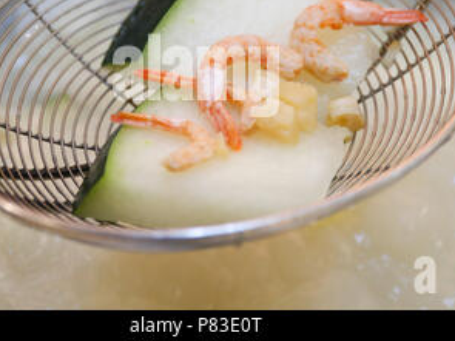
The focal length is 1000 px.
**Question:** Work out how far the white melon flesh at (259, 155) is from the camera's viewpoint. Roughly is fine.
**Answer:** 28 centimeters

**Question:** Which is further off, the metal rim of strainer at (221, 229) or the pink shrimp tail at (401, 17)?
**Answer:** the pink shrimp tail

